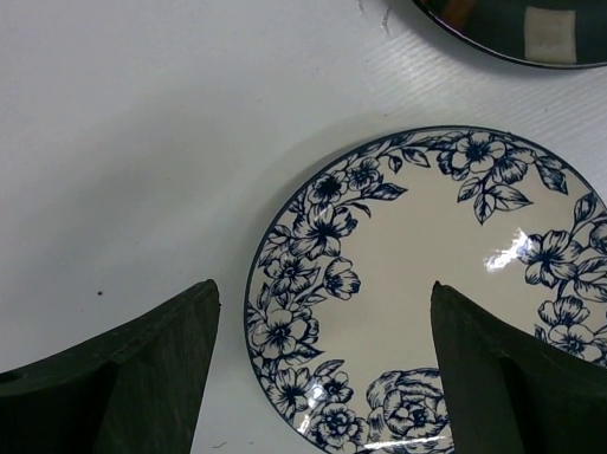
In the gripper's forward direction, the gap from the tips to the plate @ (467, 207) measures 0.097 m.
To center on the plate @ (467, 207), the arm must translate right.
